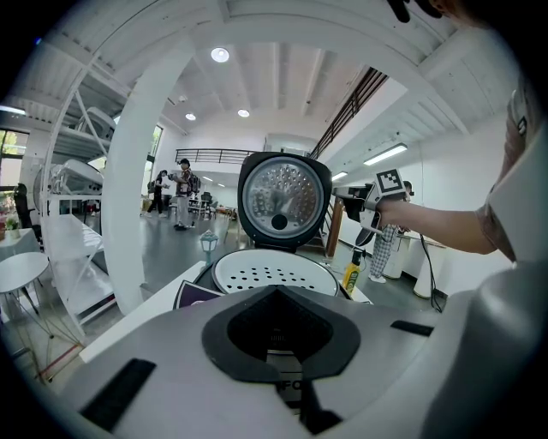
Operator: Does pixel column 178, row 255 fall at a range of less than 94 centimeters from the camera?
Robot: No
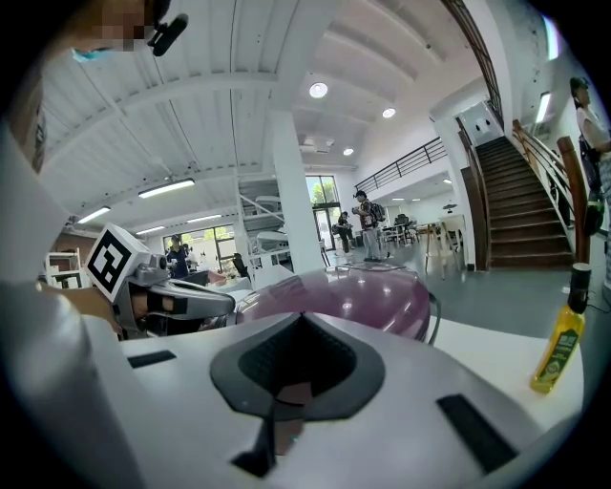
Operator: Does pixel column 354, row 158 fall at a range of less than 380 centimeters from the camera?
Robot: No
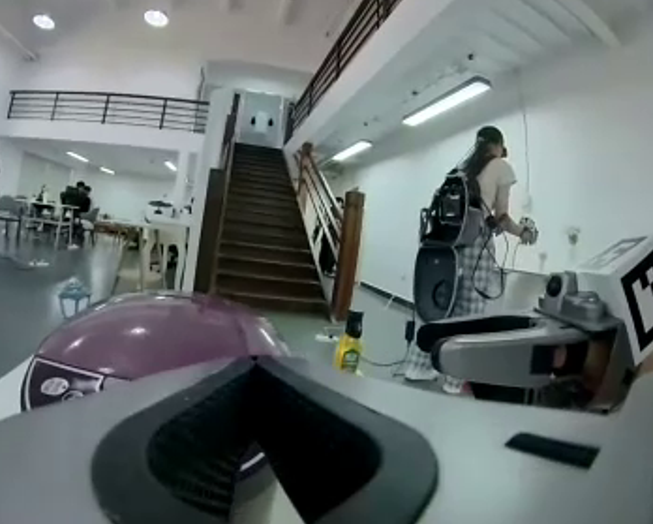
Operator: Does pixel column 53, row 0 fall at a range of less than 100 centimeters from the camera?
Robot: No
